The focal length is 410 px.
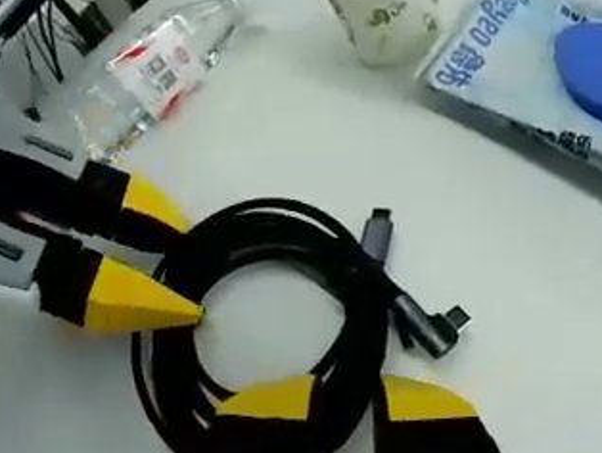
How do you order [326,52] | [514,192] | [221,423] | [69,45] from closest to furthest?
[221,423] → [514,192] → [326,52] → [69,45]

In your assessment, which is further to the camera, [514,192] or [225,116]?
[225,116]

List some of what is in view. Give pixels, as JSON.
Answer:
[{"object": "water bottle", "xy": [156, 64]}, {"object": "coiled black cable", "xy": [280, 265]}]

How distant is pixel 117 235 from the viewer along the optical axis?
0.171 metres

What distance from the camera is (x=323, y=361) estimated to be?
0.445 feet

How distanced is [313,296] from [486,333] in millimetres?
66

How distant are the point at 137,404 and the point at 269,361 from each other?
0.235 feet

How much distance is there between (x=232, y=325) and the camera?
0.164m

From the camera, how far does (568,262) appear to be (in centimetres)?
11.9

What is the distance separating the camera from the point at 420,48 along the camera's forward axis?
19.4cm

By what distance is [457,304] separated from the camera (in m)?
0.130

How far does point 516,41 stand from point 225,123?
17.2 centimetres

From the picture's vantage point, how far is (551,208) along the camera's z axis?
131 millimetres

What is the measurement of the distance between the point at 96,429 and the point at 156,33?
9.35 inches

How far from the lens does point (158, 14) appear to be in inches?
16.92

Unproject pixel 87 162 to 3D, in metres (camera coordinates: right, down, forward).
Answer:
(-0.097, -0.027, 0.163)

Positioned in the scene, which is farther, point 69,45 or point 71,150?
point 69,45

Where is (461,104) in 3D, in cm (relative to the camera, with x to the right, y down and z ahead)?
(7.4, -5.7, 17.3)
